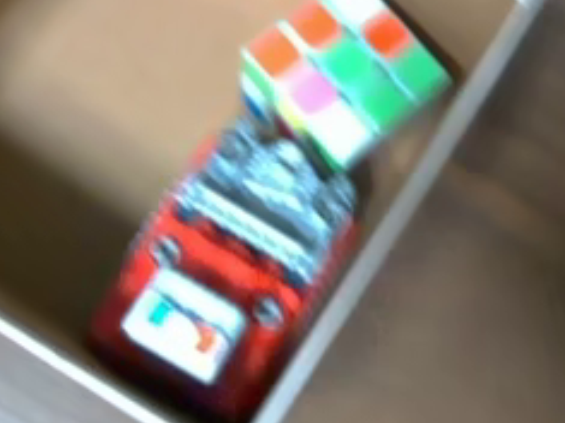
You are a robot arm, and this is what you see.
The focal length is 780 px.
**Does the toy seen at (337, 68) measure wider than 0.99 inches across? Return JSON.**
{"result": true}

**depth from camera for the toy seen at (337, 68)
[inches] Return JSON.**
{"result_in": 11.4}

